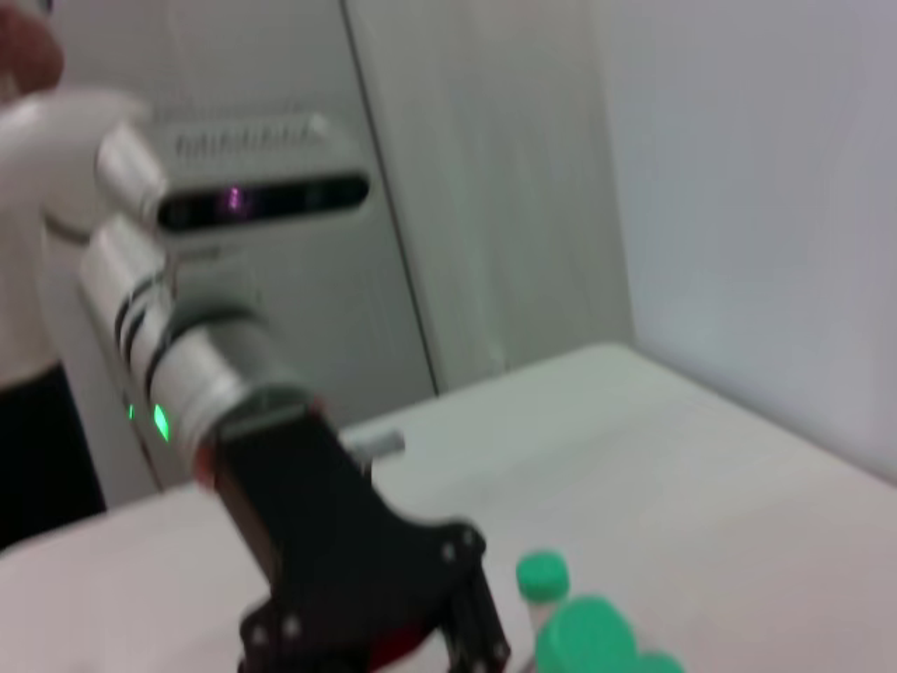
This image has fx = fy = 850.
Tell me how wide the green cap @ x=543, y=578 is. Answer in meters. 0.021 meters
